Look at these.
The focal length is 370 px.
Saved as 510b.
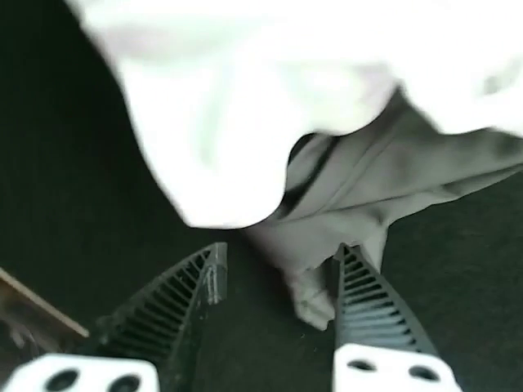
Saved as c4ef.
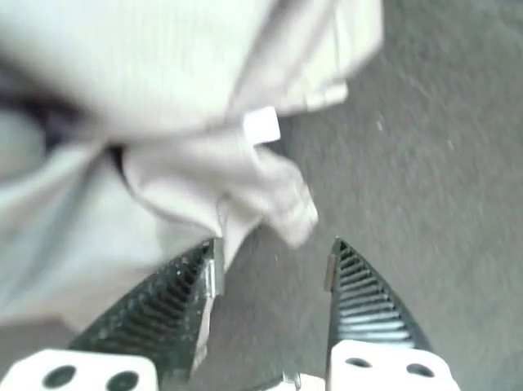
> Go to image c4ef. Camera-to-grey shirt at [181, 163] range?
5.6 inches
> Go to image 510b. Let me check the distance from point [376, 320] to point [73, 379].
2.6 inches
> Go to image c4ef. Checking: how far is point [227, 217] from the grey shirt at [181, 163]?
1.2 inches
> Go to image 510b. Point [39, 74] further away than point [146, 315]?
Yes
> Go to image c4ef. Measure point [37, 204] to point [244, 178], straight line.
3.1 inches
